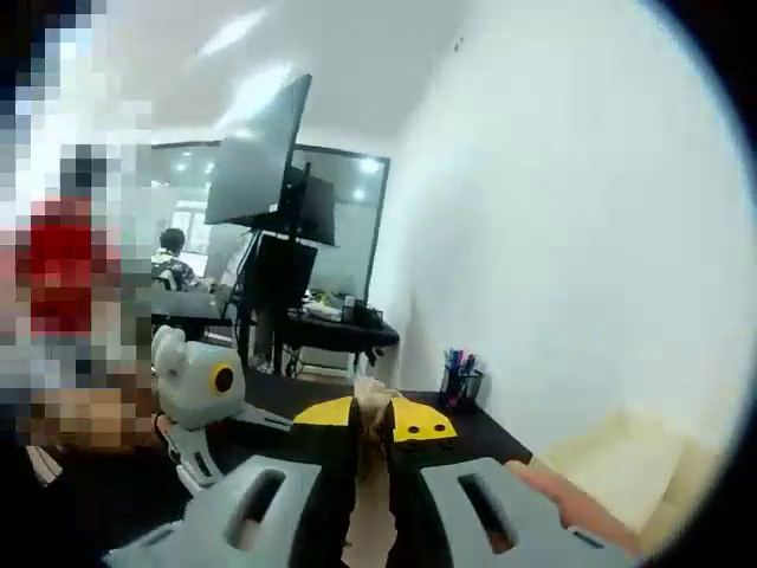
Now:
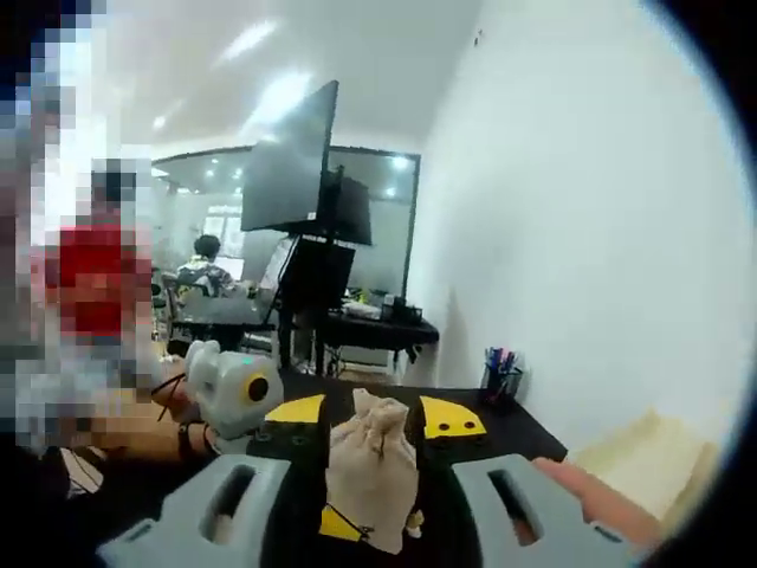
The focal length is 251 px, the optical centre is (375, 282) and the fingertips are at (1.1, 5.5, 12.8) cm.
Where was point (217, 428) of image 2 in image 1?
[174, 418]
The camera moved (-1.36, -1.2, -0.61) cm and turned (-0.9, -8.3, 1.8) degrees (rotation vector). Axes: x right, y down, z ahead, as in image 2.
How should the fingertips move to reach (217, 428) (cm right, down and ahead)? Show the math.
Match in image 1: (174, 418)
Lens distortion: too large to triangulate
Depth by eye ≈ 14.7 cm
Right of the camera ≈ -12.9 cm
Down from the camera ≈ 11.9 cm
Offset = (right, down, depth) − fingertips = (-12.9, 11.9, 14.7) − (1.1, 5.5, 12.8) = (-14.0, 6.4, 1.9) cm
Would the fingertips close on that exact spot? no
